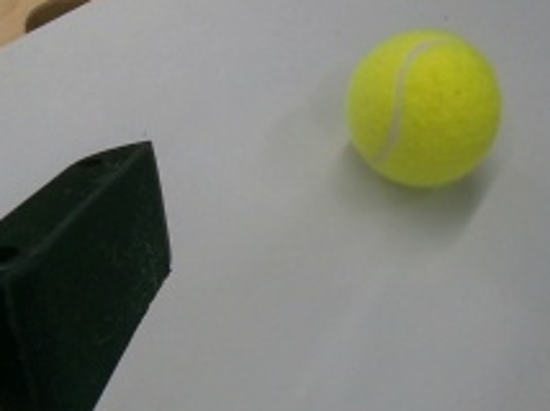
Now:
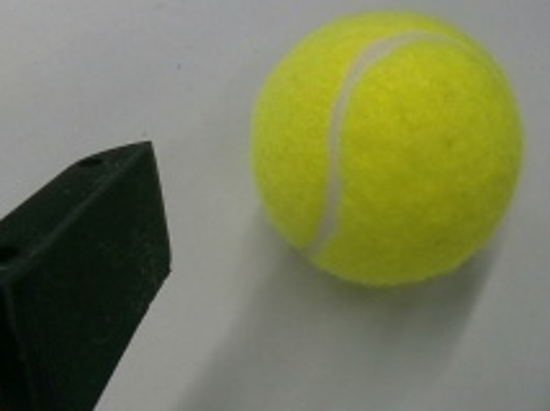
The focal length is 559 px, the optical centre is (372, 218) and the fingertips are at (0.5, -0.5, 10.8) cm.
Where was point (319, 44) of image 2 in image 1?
[391, 43]
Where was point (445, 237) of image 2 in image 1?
[456, 148]
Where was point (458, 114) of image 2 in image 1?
[464, 78]
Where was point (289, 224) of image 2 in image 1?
[369, 139]
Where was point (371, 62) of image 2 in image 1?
[419, 51]
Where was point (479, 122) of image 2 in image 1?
[475, 84]
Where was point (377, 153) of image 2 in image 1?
[421, 94]
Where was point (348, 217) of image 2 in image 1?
[404, 130]
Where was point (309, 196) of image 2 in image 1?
[383, 120]
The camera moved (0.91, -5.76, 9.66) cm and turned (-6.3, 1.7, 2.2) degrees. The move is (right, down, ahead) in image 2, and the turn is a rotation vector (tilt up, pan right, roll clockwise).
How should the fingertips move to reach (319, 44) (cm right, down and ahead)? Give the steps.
In image 1: (391, 43)
Lens distortion: small
With the camera's turn undone = (391, 43) rotated by (6.3, -1.7, -2.2) degrees = (367, -27)
Disparity in y = -27 - 44 = -71 px
Pixels from centre = -27 - 218 = -245 px
Depth = (focal length * move down - pixels from centre * move ahead) / disparity = (559 * (-5.76) - (-245) * 9.66) / (-71) = (-3219.84 - (-2366.7)) / (-71) = -853.14 / (-71) = 12.0 cm
Right of the camera = (x - centre x) * depth / focal length = (319 - 372) * 12.0 / 559 = -1.1 cm
Down from the camera = (y - centre y) * depth / focal length = (44 - 218) * 12.0 / 559 = -3.7 cm
From the fingertips = (right, down, depth) - fingertips = (-1.1, -3.7, 12.0) - (0.5, -0.5, 10.8) = (-1.6, -3.2, 1.2) cm
Between the fingers? no
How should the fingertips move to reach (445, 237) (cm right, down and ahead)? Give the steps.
In image 1: (456, 148)
Lens distortion: small
With the camera's turn undone = (456, 148) rotated by (6.3, -1.7, -2.2) degrees = (437, 82)
Disparity in y = 82 - 237 = -155 px
Pixels from centre = 82 - 218 = -136 px
Depth = (focal length * move down - pixels from centre * move ahead) / disparity = (559 * (-5.76) - (-136) * 9.66) / (-155) = (-3219.84 - (-1313.76)) / (-155) = -1906.08 / (-155) = 12.3 cm
Right of the camera = (x - centre x) * depth / focal length = (445 - 372) * 12.3 / 559 = 1.6 cm
Down from the camera = (y - centre y) * depth / focal length = (237 - 218) * 12.3 / 559 = 0.4 cm
From the fingertips = (right, down, depth) - fingertips = (1.6, 0.4, 12.3) - (0.5, -0.5, 10.8) = (1.1, 0.9, 1.5) cm
Between the fingers? maybe
